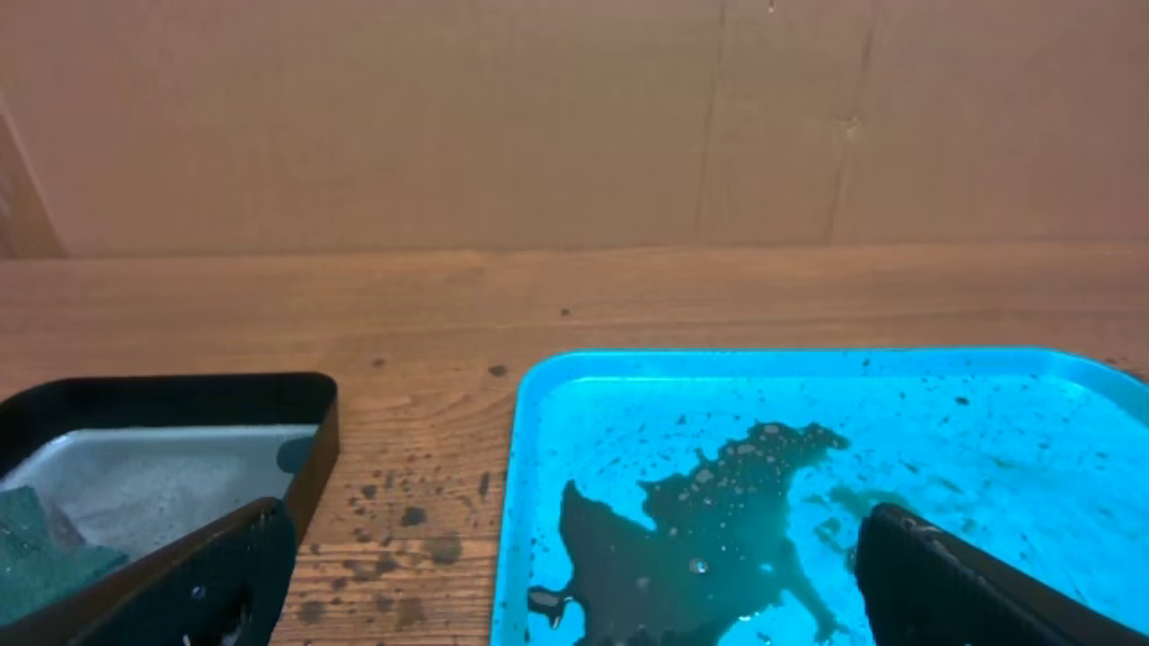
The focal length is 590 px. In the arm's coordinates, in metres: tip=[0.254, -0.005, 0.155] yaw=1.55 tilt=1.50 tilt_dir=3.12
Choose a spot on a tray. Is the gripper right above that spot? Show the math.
Tray: at (991, 436)
Where the gripper would land: below the image
Error right in the image ≈ 0.261 m
Error up in the image ≈ 0.209 m
Image right, in the arm's axes = (cos(yaw), sin(yaw)) = (cos(1.55), sin(1.55)) = (0.021, 1.000)
Image up, in the arm's axes = (-sin(yaw), cos(yaw)) = (-1.000, 0.021)
Move = error right × image right + error up × image up = 0.261 × (0.021, 1.000) + 0.209 × (-1.000, 0.021) = (-0.204, 0.265) m
New position = tip + move = (0.254, -0.005) + (-0.204, 0.265) = (0.050, 0.260) m
Distance to move = √((-0.204)² + 0.265²) = 0.334 m
Lined up (within 0.02 m)? 0.334 ≥ 0.02, so no
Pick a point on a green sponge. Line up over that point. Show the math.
Green sponge: at (49, 567)
Where the gripper would land: below the image
Error right in the image ≈ -0.239 m
Error up in the image ≈ 0.109 m
Image right, in the arm's axes = (cos(yaw), sin(yaw)) = (cos(1.55), sin(1.55)) = (0.021, 1.000)
Image up, in the arm's axes = (-sin(yaw), cos(yaw)) = (-1.000, 0.021)
Move = error right × image right + error up × image up = -0.239 × (0.021, 1.000) + 0.109 × (-1.000, 0.021) = (-0.114, -0.237) m
New position = tip + move = (0.254, -0.005) + (-0.114, -0.237) = (0.140, -0.242) m
Distance to move = √((-0.114)² + (-0.237)²) = 0.263 m
Lined up before moving (within 0.02 m)? 0.263 ≥ 0.02, so no
